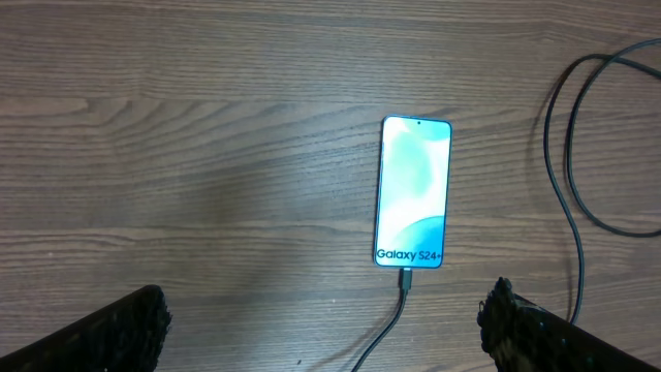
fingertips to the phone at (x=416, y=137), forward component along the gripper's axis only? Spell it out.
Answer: Twenty-seven centimetres
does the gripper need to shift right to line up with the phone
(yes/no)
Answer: Yes
